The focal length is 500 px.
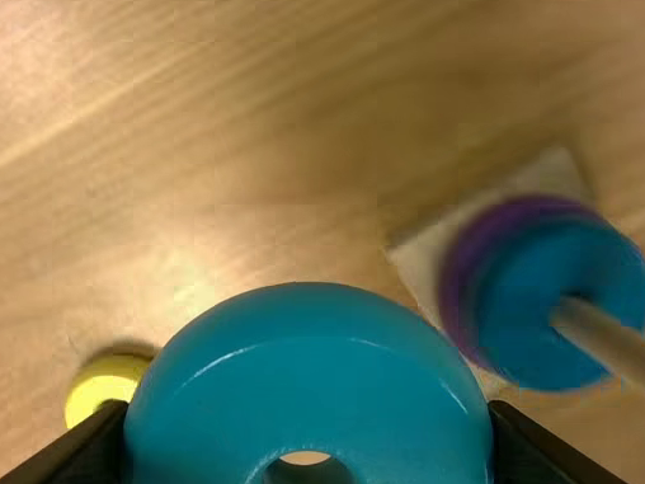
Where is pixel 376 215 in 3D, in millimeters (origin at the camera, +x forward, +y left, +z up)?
(228, -24, 12)

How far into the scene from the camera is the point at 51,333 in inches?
8.85

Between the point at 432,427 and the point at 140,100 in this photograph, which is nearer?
the point at 432,427

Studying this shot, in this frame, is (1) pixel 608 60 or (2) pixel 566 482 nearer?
(2) pixel 566 482

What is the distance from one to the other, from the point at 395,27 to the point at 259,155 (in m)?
0.078

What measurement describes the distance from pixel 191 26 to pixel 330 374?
0.590 feet

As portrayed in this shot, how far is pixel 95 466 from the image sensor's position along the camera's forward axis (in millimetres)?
64

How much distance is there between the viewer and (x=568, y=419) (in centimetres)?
26.0

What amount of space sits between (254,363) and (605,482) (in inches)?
1.88

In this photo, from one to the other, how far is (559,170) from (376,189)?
0.249ft

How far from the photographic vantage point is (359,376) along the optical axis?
0.070 meters

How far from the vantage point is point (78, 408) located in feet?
0.700

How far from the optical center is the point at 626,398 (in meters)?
0.261

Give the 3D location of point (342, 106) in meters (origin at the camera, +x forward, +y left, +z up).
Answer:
(0.216, -0.008, 0.058)

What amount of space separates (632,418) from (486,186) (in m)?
0.152

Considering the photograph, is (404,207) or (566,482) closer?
(566,482)

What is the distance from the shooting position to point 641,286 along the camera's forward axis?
18.3cm

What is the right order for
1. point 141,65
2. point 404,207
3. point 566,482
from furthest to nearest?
point 404,207 > point 141,65 > point 566,482

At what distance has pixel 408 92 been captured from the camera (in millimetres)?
218

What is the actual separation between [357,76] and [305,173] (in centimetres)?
4.6

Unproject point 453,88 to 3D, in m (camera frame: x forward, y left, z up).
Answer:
(0.219, -0.056, 0.066)

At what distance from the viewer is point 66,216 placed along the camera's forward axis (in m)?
0.214

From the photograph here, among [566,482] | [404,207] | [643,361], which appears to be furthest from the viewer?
[404,207]
